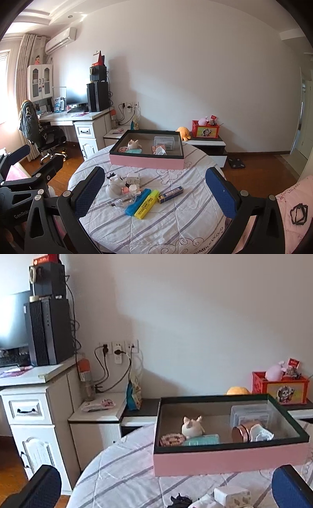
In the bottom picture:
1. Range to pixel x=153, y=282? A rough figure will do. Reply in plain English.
About 1.5 m.
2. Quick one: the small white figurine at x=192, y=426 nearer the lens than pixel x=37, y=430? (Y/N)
Y
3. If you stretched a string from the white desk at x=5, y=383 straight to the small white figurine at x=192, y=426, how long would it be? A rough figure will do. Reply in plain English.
~1.1 m
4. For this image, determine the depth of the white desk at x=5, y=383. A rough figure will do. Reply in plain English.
Maybe 1.2 m.
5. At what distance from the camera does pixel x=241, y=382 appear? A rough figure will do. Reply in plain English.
Somewhere near 1.6 m.
